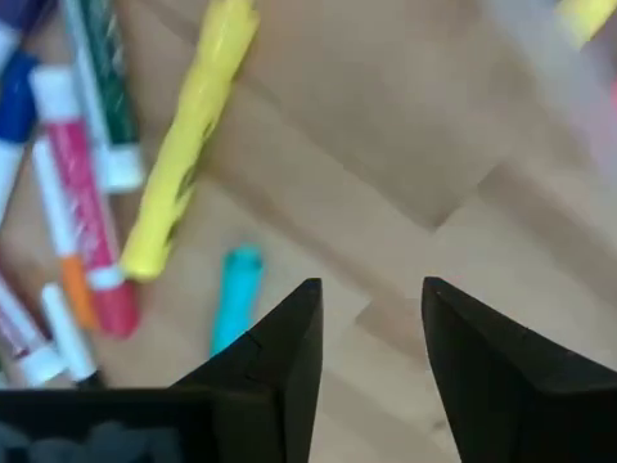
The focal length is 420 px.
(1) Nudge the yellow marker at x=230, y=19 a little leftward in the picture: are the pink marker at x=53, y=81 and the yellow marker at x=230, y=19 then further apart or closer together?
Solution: closer together
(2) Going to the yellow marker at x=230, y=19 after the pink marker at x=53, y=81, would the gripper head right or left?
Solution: right
